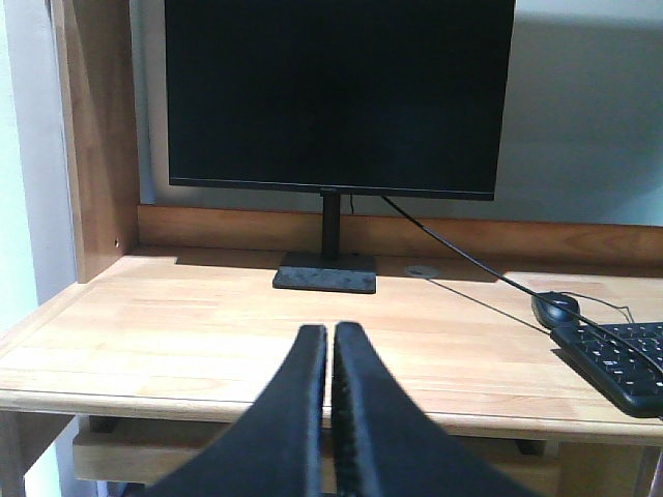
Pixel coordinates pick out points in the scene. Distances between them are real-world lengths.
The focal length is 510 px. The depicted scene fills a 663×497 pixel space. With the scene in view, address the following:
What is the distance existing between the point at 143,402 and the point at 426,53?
2.024 feet

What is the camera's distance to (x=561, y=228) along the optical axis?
0.963 m

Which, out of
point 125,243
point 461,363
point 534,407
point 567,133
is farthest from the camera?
point 567,133

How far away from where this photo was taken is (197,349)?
0.622 meters

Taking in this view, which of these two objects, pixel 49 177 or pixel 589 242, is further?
pixel 589 242

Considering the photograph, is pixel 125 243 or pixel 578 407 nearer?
pixel 578 407

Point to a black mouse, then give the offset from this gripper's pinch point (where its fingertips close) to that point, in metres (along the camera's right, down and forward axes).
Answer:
(555, 312), offset (0.308, 0.081, 0.595)

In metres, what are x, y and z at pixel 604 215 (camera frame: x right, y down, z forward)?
(0.669, -0.039, 1.277)

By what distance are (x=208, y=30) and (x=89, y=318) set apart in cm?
44.1

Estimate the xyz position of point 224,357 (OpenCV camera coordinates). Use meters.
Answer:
(-0.126, 0.148, 0.602)

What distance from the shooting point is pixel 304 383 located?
80mm

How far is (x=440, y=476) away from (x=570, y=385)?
59.0 cm

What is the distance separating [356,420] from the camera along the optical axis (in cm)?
7.3

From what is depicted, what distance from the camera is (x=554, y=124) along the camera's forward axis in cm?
120.9

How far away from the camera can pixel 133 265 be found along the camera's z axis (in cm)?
90.8

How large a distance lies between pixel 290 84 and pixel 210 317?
14.53 inches

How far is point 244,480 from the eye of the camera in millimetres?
63

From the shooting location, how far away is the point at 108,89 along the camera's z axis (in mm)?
829

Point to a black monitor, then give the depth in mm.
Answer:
(337, 93), 793 mm
